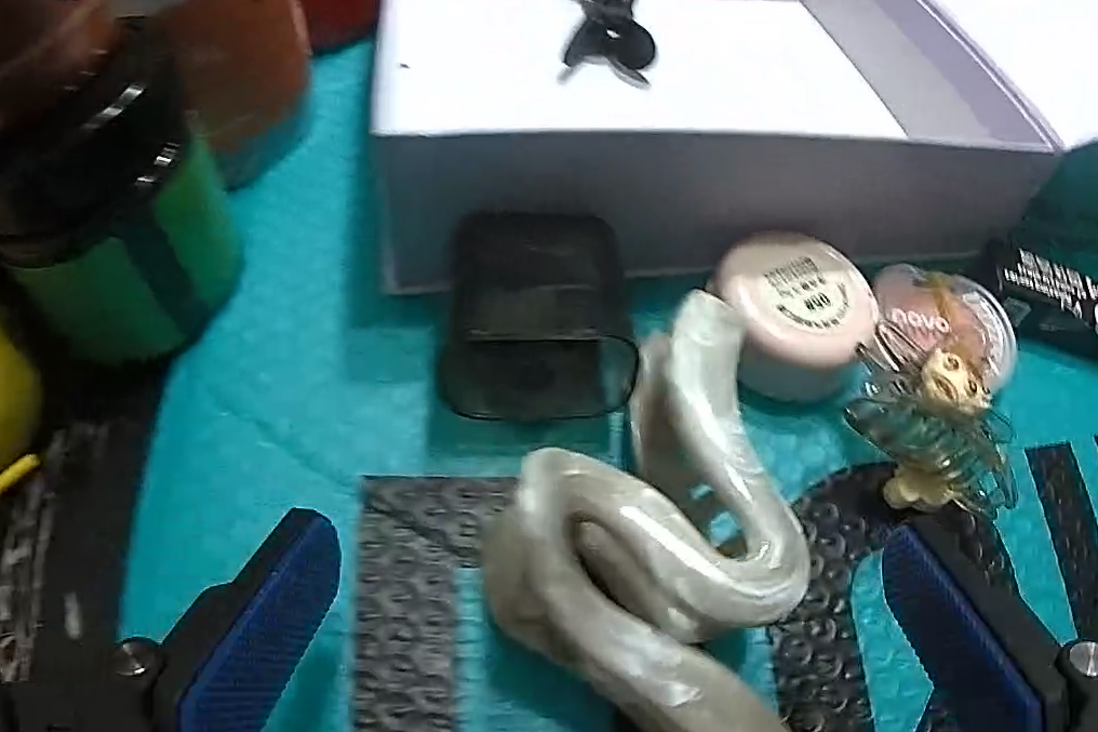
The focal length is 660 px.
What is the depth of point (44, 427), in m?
0.14
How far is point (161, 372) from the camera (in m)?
0.16
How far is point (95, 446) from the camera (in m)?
0.14
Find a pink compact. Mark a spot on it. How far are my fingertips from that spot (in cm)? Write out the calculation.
Where the fingertips would meet: pixel (601, 495), depth ≈ 13.1 cm
Pink compact: pixel (808, 310), depth ≈ 17.5 cm
Forward = object depth - fingertip depth = 17.5 - 13.1 = 4.4 cm
Right of the fingertips ≈ 5.6 cm
Down from the fingertips ≈ -3.8 cm
Total distance = sqrt(forward^2 + right^2 + down^2) = sqrt(4.4^2 + 5.6^2 + (-3.8)^2) = 8.1 cm
